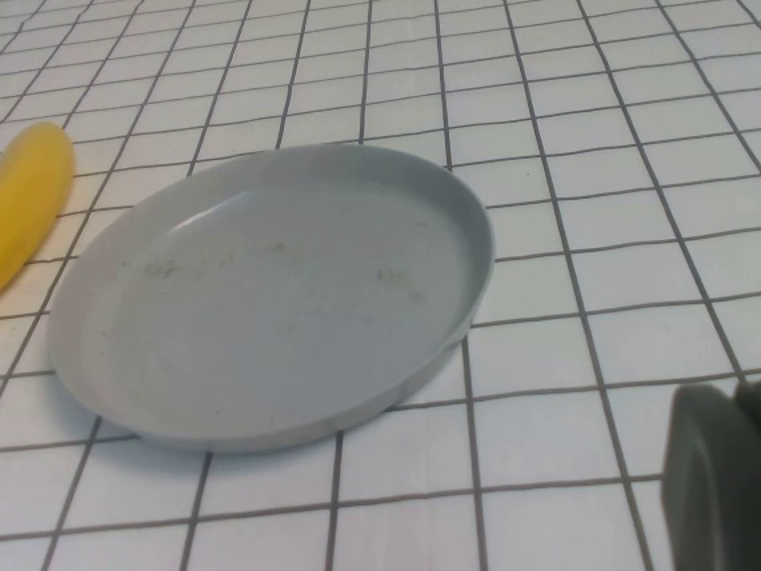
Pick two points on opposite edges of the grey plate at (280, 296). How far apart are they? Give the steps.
Real size ≈ 18.7 cm
Opposite edges: (60, 375), (488, 224)
Size in the image = √((488 − 60)² + (375 − 224)²) = 454 px
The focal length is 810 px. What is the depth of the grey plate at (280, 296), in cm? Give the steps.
Distance from the camera = focal length × real size ÷ size in the image = 810 × 18.7 ÷ 454 = 33.4 cm
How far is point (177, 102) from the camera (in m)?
0.52
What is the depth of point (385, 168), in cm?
40.5
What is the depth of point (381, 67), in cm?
51.2
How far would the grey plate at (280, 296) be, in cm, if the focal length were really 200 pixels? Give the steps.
Distance from the camera = focal length × real size ÷ size in the image = 200 × 18.7 ÷ 454 = 8.2 cm
